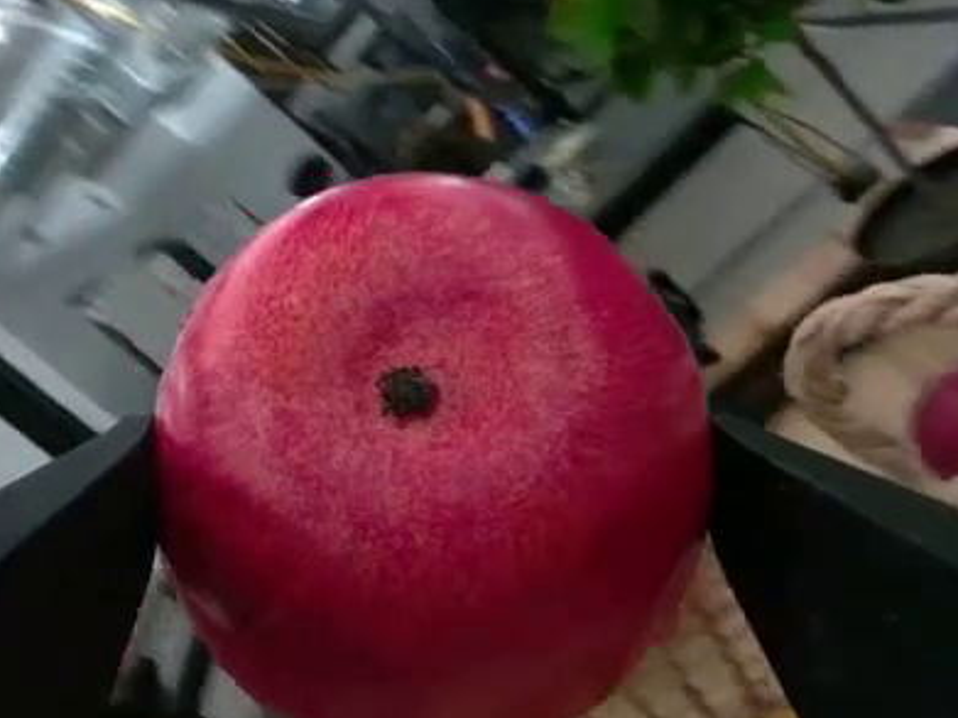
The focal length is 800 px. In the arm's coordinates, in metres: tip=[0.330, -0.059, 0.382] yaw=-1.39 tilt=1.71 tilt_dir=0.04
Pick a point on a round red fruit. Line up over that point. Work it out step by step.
Round red fruit: pixel (432, 452)
Going straight down, the gripper lands at: (443, 444)
Offset right in the image ≈ 0.003 m
Offset up in the image ≈ -0.023 m
Image right, in the arm's axes = (cos(yaw), sin(yaw)) = (cos(-1.39), sin(-1.39)) = (0.180, -0.984)
Image up, in the arm's axes = (-sin(yaw), cos(yaw)) = (0.984, 0.180)
Move = offset right * image right + offset up * image up = 0.003 * (0.180, -0.984) + (-0.023) * (0.984, 0.180) = (-0.022, -0.007) m
New position = tip + move = (0.330, -0.059) + (-0.022, -0.007) = (0.308, -0.066) m
Distance to move = sqrt((-0.022)^2 + (-0.007)^2) = 0.023 m
Already lined up (within 0.02 m)? 0.023 >= 0.02, so no
